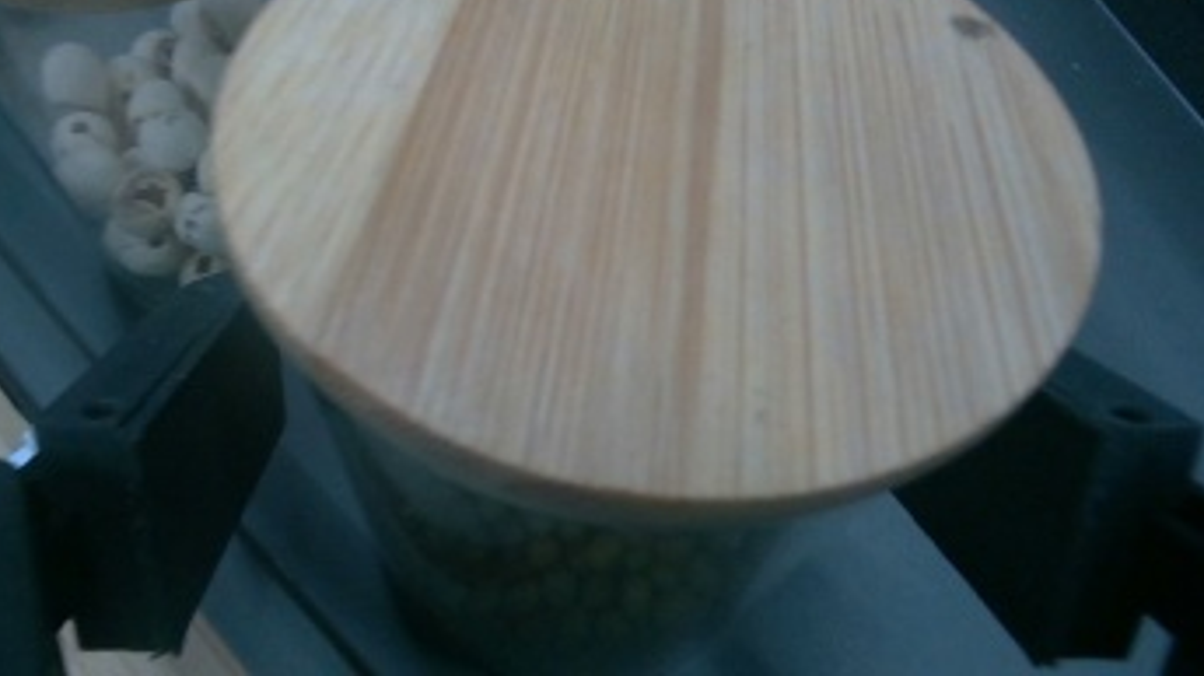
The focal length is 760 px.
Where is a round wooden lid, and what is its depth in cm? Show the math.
Location: (656, 180)
Edges: (216, 130), (1096, 256)
Size in pixels = sqrt((1096 - 216)**2 + (256 - 130)**2) = 889 px
Real size ~ 6.4 cm
Distance from the camera = focal length * real size / size in pixels = 760 * 6.4 / 889 = 5.5 cm
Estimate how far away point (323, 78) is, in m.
0.062
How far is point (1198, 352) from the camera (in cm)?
15.5
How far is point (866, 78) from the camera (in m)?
0.064
